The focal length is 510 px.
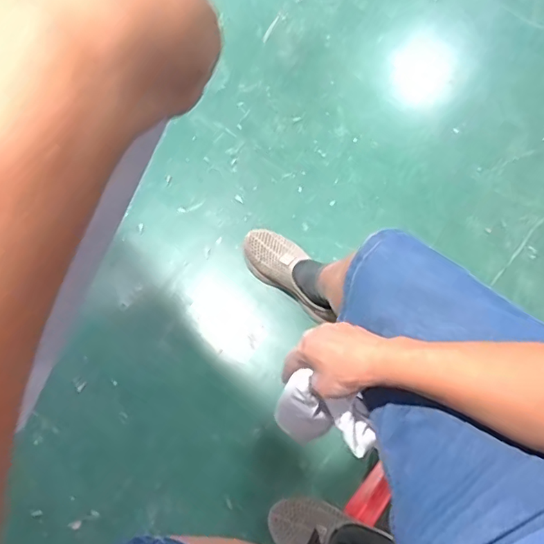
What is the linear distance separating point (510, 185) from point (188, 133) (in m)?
0.723

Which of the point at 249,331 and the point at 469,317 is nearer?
the point at 469,317

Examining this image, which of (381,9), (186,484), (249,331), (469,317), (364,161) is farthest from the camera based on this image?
(381,9)

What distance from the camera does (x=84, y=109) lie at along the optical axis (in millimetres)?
82

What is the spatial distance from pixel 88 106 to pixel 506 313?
0.491 meters

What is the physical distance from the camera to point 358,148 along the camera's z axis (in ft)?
3.757

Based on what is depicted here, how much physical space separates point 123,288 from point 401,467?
70.7cm

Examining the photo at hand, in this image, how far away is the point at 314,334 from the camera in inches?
20.55

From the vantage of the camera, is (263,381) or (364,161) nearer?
(263,381)

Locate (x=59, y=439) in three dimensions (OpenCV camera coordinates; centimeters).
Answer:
(-39.3, 31.0, 93.9)

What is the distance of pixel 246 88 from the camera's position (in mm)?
1194

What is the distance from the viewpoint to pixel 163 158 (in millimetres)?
1135

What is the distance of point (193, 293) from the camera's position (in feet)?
3.439

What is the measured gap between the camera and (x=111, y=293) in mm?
1012

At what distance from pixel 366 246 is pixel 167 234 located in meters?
0.595

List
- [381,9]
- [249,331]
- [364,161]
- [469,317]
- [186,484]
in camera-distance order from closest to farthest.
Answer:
[469,317] < [186,484] < [249,331] < [364,161] < [381,9]

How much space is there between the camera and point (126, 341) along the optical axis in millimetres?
1009

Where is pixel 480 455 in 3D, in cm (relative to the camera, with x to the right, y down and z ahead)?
(16.8, 14.8, 41.0)

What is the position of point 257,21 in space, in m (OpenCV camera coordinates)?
(-0.037, -0.618, 1.255)

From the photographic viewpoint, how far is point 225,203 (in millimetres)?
1104

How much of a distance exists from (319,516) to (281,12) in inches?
44.03

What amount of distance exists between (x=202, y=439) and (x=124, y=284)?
339 millimetres

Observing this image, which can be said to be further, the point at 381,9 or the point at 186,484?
the point at 381,9
